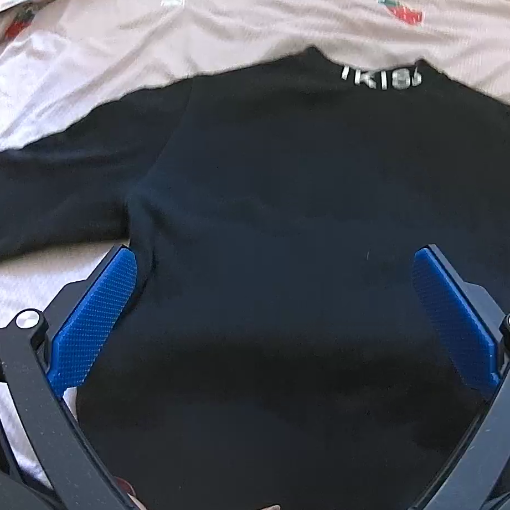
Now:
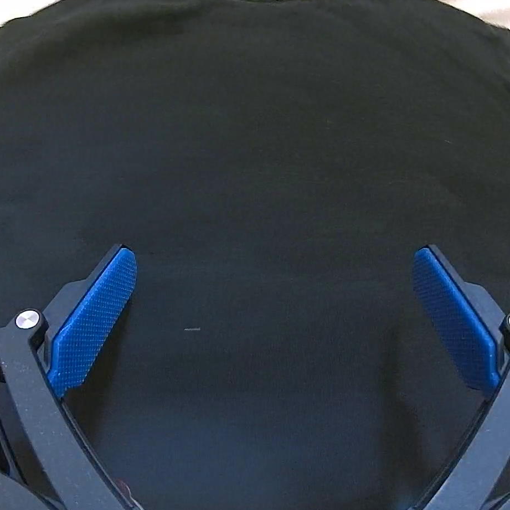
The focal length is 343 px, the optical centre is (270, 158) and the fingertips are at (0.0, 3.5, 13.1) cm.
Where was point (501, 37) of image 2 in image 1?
out of view
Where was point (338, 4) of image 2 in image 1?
[415, 91]
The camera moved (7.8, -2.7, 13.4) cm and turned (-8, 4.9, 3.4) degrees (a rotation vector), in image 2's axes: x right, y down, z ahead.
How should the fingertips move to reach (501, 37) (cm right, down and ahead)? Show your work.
In image 1: out of view, so can't triangulate
Estimated depth ≈ 19.0 cm
Right of the camera ≈ 16.3 cm
Down from the camera ≈ -8.5 cm
Offset = (right, down, depth) − fingertips = (16.3, -8.5, 19.0) − (0.0, 3.5, 13.1) = (16.3, -12.0, 5.9) cm
Between the fingers? no
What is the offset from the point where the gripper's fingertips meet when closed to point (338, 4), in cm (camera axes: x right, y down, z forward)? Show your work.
In image 1: (415, 91)
Lens distortion: too large to triangulate
Estimated depth ≈ 18.8 cm
Right of the camera ≈ 4.0 cm
Down from the camera ≈ -9.2 cm
Offset = (right, down, depth) − fingertips = (4.0, -9.2, 18.8) − (0.0, 3.5, 13.1) = (4.0, -12.7, 5.7) cm
Between the fingers? no
